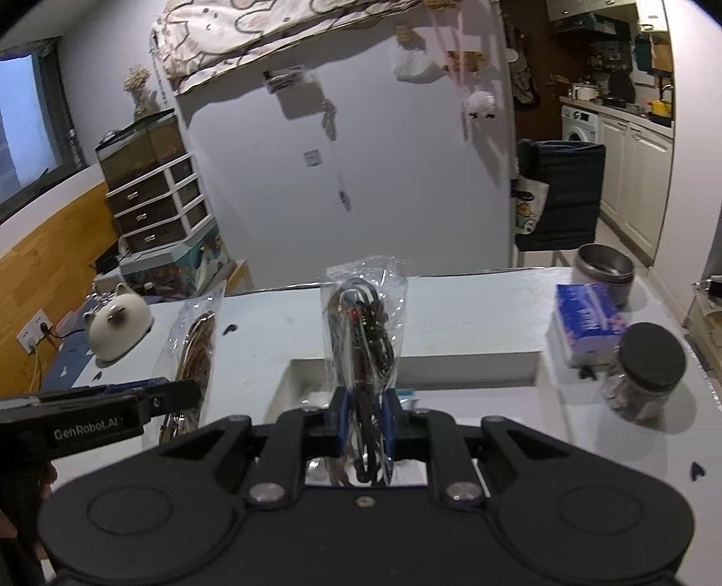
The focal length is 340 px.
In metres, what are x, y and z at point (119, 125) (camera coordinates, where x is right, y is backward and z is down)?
(-1.062, -0.964, -0.805)

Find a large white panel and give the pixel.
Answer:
(361,158)

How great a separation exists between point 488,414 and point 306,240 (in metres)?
1.07

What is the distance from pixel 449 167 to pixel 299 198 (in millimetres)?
552

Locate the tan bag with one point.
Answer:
(194,352)

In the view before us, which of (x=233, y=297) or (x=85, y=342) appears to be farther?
(x=85, y=342)

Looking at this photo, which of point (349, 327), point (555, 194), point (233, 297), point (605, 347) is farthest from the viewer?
point (555, 194)

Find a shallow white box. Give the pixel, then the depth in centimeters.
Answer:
(415,368), 40.3 centimeters

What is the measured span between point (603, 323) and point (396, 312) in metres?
0.35

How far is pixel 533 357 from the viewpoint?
1.194ft

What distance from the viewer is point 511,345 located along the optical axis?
44.2 centimetres

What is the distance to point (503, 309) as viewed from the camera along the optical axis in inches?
19.63

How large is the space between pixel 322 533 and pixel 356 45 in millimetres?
1147

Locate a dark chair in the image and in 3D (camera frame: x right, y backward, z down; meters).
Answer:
(560,194), at (0.722, -1.057, -0.447)

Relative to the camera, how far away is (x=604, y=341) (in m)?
0.35

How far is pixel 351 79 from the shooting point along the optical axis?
0.88 metres

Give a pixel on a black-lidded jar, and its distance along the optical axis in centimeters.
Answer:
(645, 370), 26.7 centimeters

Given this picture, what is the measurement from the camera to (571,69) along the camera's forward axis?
6.646 ft

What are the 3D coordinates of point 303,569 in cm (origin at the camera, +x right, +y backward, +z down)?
(-0.9, -3.7, 3.7)

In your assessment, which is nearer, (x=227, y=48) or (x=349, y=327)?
(x=349, y=327)

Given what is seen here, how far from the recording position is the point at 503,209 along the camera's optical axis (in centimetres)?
110.6

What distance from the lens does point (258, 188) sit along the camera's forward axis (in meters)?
1.16

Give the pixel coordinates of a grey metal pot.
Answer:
(605, 271)
